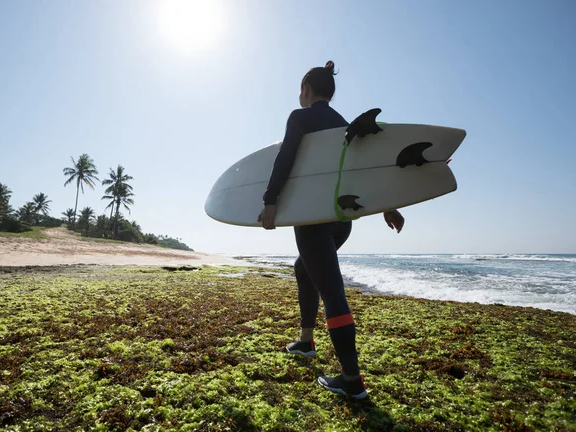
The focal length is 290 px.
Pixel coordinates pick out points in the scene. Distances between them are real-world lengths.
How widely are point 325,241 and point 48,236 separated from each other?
36.0 meters

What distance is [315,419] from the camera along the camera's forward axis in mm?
1746

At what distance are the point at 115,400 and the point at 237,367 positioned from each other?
2.89ft

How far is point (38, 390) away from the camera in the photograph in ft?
6.32

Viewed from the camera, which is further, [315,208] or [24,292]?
[24,292]

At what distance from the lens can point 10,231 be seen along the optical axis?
32.5 metres

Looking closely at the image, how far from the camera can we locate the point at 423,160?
7.71ft

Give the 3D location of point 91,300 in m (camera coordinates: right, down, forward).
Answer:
(-3.15, 1.35, 4.68)

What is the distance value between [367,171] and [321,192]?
44 centimetres

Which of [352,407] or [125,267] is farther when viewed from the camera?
[125,267]

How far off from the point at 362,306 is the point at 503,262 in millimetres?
42496

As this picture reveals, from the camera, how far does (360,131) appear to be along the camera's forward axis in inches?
98.4

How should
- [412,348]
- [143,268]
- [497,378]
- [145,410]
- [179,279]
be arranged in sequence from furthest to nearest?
[143,268] → [179,279] → [412,348] → [497,378] → [145,410]

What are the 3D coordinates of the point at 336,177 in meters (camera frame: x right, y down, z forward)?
(0.44, -0.35, 2.62)

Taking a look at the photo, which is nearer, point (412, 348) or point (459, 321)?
point (412, 348)

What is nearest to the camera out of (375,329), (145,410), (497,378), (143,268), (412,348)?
(145,410)

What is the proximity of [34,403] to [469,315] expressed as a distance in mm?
5216

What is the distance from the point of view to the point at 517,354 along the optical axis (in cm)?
283

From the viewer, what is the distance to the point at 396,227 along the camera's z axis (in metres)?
2.86

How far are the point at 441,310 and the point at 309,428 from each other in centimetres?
414

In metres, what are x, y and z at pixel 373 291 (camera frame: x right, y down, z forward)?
(3.44, 3.02, 11.68)

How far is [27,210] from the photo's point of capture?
61066mm

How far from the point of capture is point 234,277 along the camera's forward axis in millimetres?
11253
